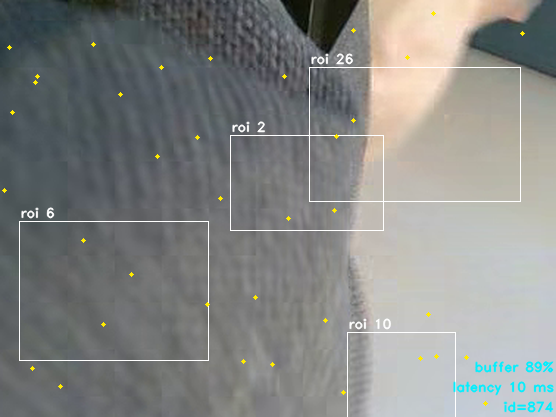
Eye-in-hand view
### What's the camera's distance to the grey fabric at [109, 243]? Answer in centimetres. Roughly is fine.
6 cm

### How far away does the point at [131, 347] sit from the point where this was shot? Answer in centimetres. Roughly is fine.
6 cm

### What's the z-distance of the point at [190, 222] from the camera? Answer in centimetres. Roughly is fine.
6 cm

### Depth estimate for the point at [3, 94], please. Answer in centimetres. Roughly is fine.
6 cm

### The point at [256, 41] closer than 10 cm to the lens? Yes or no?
yes

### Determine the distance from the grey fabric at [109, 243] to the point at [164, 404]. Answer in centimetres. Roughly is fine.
2 cm

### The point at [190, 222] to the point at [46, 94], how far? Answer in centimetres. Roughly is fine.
2 cm

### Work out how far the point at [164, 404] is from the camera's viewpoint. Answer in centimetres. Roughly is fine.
6 cm

